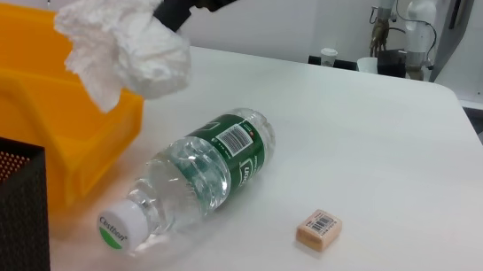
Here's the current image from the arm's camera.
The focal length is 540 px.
Q1. Let's figure out how wide the eraser is. Answer in a sentence.
A1. To grasp the eraser, the gripper must open about 1.2in.

Q2. Between the white cap at (x=122, y=224) and the eraser, what's closest to the camera? Answer in a sentence.
A2. Looking at the white cap at (x=122, y=224) and the eraser, what sits nearer the lens is the white cap.

Q3. Could you tell me how far apart the bottle at (x=190, y=178) and the white cap at (x=122, y=224) really are? Answer in a sentence.
A3. The estimated distance from the white cap at (x=122, y=224) to the bottle at (x=190, y=178) is 2.5in.

Q4. To pick up the white cap at (x=122, y=224), how wide is it across? Answer in a sentence.
A4. From the image, the width of the white cap at (x=122, y=224) is estimated at 1.2in.

Q5. Does the bottle measure wider than 1.1in across? Reply YES or NO.
A5. YES

